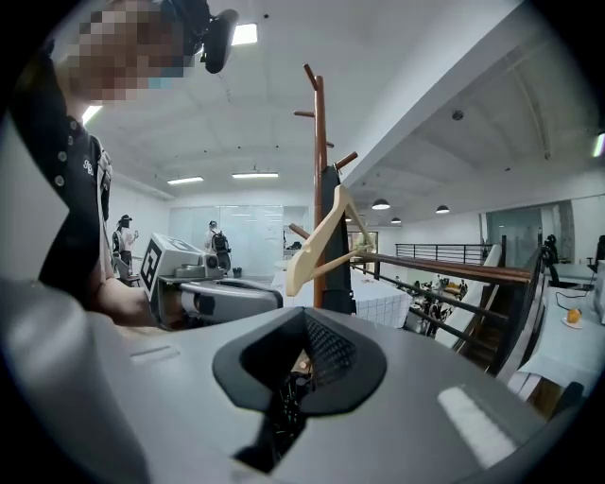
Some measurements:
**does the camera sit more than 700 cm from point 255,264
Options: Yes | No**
No

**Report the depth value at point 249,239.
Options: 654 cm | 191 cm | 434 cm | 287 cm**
434 cm

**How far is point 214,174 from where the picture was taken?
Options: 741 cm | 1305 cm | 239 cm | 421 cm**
421 cm

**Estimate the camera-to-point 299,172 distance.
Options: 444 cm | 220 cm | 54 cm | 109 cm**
444 cm

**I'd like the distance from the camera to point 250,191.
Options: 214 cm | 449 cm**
449 cm

